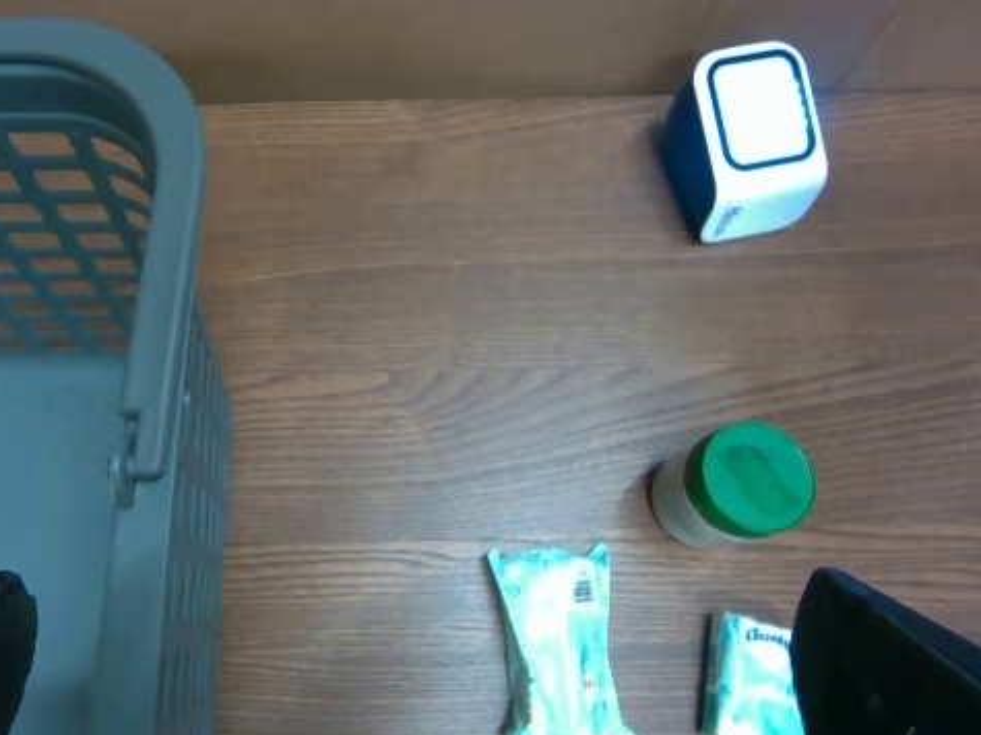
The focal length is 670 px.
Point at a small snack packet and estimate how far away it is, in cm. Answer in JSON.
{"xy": [550, 581], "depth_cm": 42.5}
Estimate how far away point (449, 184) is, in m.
0.554
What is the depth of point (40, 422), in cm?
47.5
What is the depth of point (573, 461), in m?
0.475
